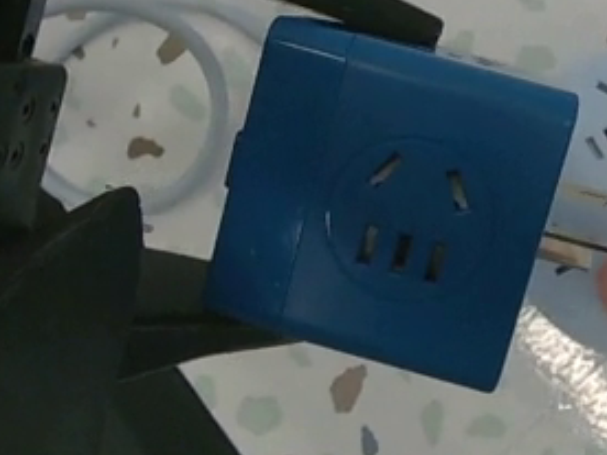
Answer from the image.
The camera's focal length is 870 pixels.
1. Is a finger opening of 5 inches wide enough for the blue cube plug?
Yes.
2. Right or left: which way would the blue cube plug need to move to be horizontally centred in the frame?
left
